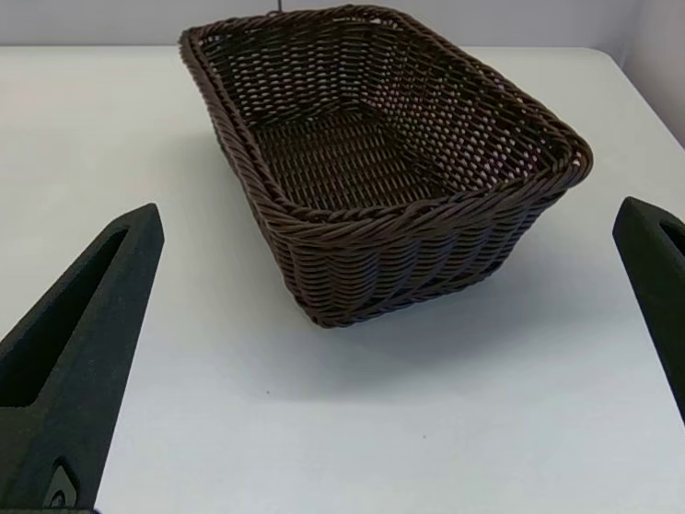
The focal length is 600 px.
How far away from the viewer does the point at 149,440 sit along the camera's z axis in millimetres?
293

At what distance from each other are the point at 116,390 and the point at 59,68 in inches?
26.58

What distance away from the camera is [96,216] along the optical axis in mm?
440

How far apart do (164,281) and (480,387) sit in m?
0.206

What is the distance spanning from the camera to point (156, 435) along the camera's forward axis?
29.5 centimetres

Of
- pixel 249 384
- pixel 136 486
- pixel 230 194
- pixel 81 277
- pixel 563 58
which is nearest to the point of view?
pixel 81 277

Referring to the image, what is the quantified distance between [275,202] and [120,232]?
7.50 inches

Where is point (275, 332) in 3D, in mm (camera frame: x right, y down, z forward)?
(-39, 44, 348)

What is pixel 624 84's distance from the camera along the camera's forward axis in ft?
1.988

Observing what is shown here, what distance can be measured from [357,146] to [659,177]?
9.53 inches

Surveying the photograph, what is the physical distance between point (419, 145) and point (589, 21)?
1.093ft

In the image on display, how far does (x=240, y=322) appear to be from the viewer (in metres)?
0.354

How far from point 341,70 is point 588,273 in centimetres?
27.8

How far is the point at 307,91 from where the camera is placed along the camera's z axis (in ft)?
1.730

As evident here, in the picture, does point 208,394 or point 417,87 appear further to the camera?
point 417,87

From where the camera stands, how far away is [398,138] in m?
0.500

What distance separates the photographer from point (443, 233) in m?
0.305

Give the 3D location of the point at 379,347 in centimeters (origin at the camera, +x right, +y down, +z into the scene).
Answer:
(2.1, 5.1, 33.8)

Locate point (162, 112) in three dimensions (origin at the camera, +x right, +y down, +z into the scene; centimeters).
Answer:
(-17.5, -14.0, 57.1)

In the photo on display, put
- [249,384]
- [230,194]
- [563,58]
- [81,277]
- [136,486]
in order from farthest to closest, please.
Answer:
[563,58] → [230,194] → [249,384] → [136,486] → [81,277]

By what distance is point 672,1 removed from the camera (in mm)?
590

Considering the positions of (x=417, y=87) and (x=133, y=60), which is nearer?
(x=417, y=87)

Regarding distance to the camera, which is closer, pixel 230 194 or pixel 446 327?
pixel 446 327
